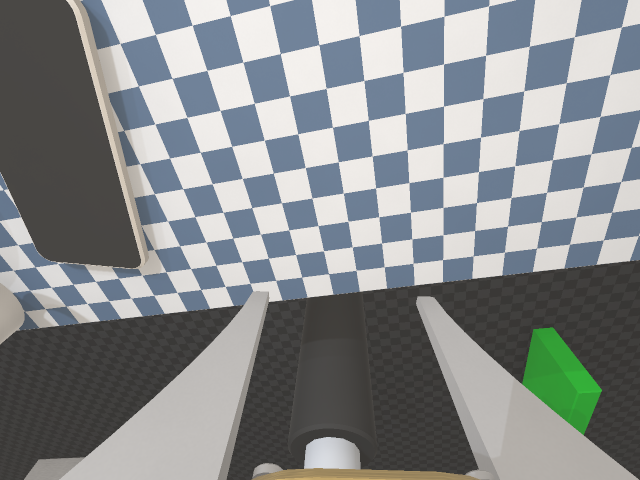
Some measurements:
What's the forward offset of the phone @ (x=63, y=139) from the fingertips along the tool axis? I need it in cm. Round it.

approximately 8 centimeters

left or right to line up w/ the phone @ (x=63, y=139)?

left

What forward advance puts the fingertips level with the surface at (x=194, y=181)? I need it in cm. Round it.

approximately 9 centimeters

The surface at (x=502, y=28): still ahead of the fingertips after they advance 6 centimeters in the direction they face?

yes

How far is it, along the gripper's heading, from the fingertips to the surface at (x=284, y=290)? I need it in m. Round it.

approximately 0.09 meters

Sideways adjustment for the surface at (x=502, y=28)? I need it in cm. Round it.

right by 8 centimeters

